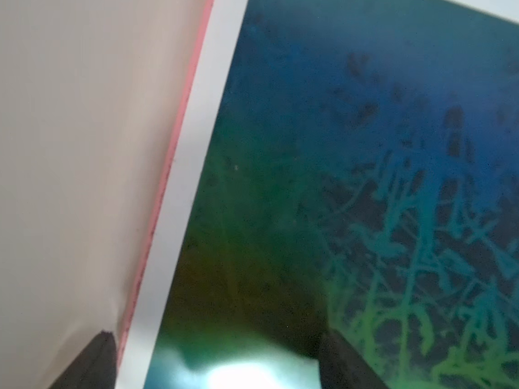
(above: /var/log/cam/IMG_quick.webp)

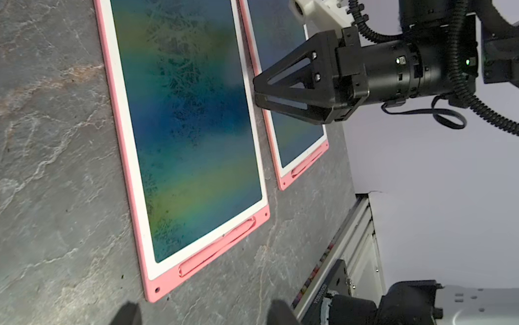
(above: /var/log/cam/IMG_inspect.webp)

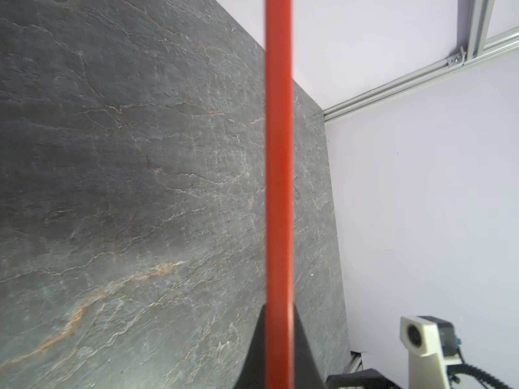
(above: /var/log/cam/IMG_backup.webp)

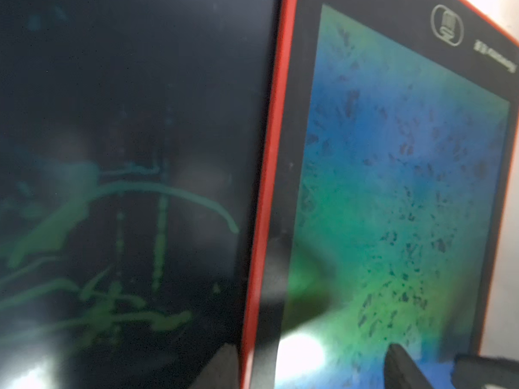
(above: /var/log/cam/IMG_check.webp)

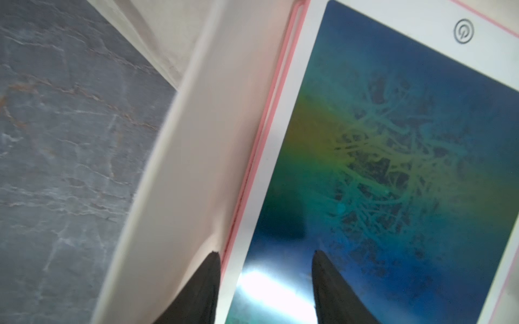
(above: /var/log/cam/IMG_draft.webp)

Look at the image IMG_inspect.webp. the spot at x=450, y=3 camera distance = 303 mm
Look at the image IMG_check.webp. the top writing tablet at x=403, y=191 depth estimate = 105 mm
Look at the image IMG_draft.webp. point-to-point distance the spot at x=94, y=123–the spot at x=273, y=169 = 106 mm
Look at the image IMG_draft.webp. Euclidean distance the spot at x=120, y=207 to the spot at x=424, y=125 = 188 mm
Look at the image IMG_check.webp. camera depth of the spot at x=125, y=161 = 84 mm
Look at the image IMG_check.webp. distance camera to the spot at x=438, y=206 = 113 mm
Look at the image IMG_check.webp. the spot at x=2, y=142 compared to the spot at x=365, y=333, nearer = The spot at x=2, y=142
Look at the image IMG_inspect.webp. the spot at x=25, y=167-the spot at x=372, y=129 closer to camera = The spot at x=25, y=167
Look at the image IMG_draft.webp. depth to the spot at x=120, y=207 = 110 mm
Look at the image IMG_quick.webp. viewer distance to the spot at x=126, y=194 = 92 mm
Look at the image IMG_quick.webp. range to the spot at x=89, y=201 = 90 mm
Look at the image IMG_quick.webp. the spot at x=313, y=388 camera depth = 109 mm
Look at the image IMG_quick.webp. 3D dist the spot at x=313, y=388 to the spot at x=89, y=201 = 93 mm
